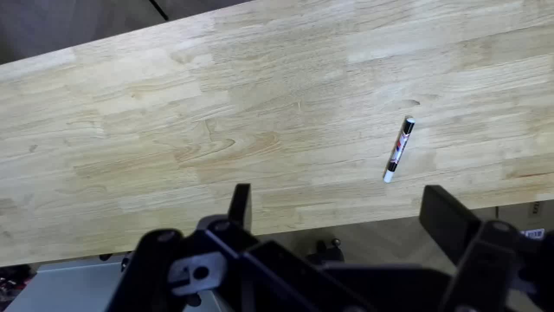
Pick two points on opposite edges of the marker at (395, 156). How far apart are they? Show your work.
True span: about 15.0 cm
Opposite edges: (385, 182), (411, 117)
Span in the image = sqrt((411 - 385)^2 + (182 - 117)^2) = 70 px
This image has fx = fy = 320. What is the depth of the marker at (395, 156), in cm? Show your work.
Distance = focal length * true span / span in the image = 320 * 15.0 / 70 = 68.6 cm
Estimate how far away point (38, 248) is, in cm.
89.8
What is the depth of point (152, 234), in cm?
10.8
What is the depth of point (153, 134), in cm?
68.3
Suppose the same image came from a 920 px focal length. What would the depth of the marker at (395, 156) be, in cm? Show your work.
Distance = focal length * true span / span in the image = 920 * 15.0 / 70 = 197.1 cm
